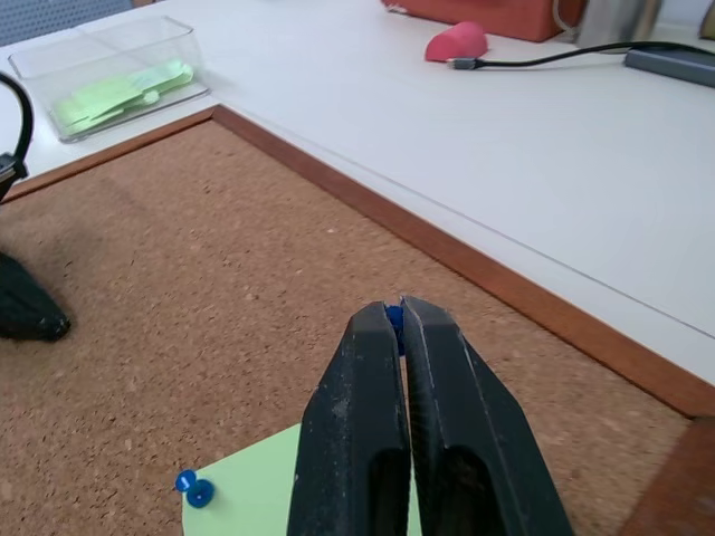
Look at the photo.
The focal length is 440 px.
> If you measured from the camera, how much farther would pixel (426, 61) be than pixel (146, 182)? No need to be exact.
About 5 inches.
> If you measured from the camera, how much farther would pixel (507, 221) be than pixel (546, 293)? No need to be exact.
About 2 inches.
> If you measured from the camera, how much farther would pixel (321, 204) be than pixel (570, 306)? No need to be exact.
About 3 inches.
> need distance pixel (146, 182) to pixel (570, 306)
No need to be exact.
I'd say 10 inches.
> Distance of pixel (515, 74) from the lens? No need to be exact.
Its depth is about 15 inches.
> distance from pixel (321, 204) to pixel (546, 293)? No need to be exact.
I get 5 inches.
